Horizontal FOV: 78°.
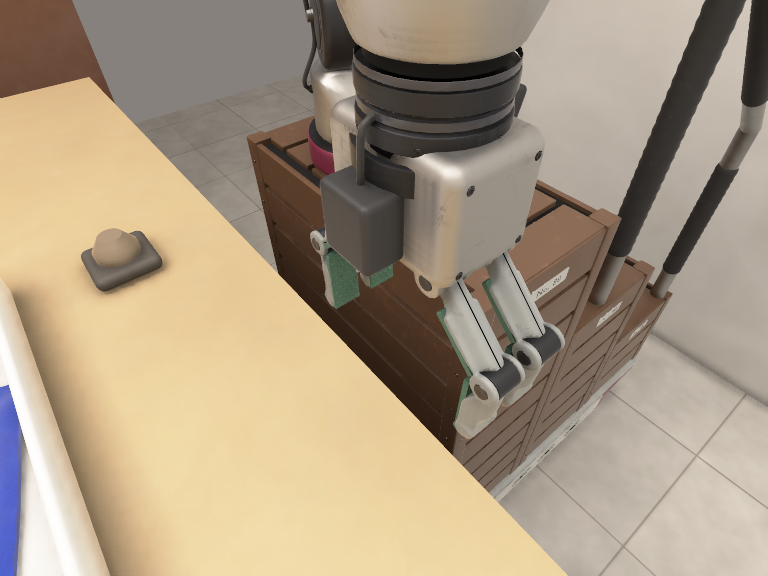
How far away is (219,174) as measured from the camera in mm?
2293

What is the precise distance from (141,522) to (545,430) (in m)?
0.912

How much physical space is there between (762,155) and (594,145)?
419mm

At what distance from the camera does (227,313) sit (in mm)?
496

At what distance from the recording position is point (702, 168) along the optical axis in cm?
121.1

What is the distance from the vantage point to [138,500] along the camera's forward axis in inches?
14.19

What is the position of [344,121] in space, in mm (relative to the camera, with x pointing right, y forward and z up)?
(-17, 199, 70)

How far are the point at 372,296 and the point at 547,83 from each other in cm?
113.2

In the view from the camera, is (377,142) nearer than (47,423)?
Yes

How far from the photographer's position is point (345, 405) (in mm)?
416

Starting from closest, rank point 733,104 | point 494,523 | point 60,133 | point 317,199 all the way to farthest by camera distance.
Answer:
point 494,523 → point 317,199 → point 60,133 → point 733,104

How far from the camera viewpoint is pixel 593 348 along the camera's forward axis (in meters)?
0.909

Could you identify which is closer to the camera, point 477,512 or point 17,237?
point 477,512

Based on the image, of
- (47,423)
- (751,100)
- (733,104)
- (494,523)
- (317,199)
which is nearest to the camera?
(494,523)

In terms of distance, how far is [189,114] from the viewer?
9.068ft

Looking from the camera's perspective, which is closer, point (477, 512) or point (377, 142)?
point (377, 142)

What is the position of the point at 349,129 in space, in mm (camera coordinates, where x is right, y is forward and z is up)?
(-14, 198, 66)

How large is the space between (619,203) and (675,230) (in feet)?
0.571

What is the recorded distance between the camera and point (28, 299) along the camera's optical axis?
514mm

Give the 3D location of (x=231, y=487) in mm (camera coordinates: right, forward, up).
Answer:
(-118, 366, -154)

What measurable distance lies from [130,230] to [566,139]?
4.299 ft

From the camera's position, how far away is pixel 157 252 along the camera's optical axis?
567 mm

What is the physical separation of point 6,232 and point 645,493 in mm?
1408
